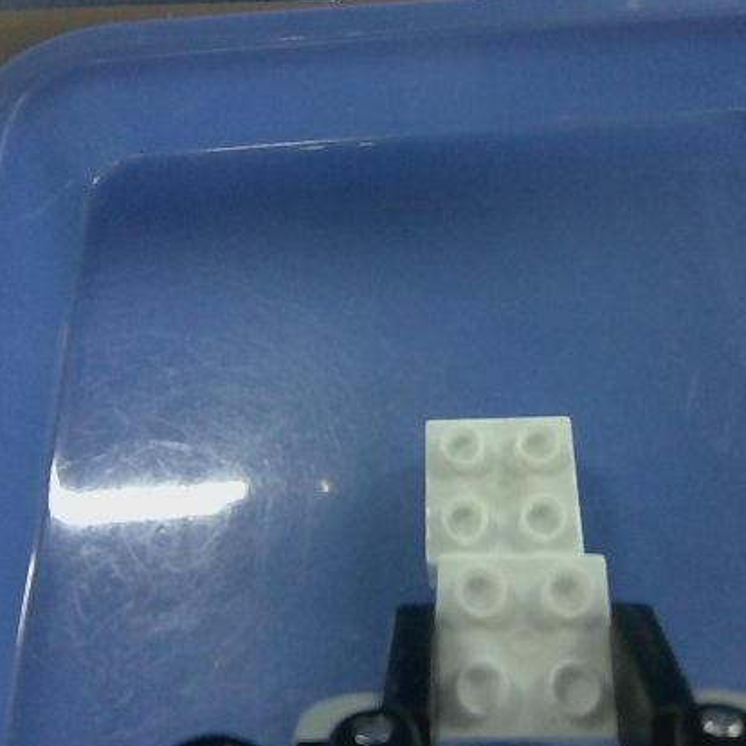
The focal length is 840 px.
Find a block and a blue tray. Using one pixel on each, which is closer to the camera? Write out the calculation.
Block: pixel (523, 671), depth: about 15.0 cm
Blue tray: pixel (712, 220), depth: about 23.6 cm
Compare the depths: 15.0 < 23.6
Closer: block
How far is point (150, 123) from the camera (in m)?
0.243
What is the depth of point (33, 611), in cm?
18.4
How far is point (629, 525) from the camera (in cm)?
19.3
